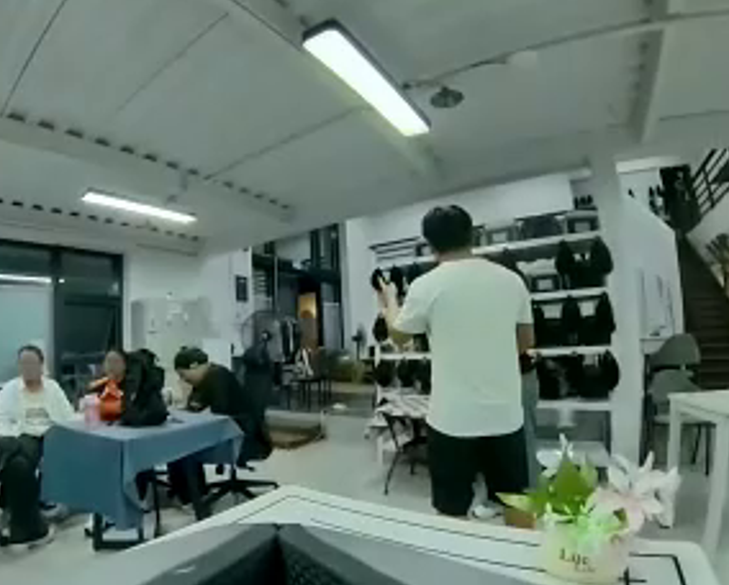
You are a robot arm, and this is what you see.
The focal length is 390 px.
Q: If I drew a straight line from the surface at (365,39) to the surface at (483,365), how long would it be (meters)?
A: It comes to 1.98 m.
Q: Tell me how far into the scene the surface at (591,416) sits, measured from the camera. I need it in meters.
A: About 3.34 m.
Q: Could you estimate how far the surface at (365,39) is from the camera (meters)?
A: Depth: 2.19 m.
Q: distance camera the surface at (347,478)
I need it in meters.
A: It's 3.05 m away.
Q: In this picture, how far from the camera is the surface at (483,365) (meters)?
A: 1.46 m.
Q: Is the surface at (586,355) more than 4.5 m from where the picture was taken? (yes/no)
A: no
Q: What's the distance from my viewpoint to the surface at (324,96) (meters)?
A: Roughly 2.70 m.
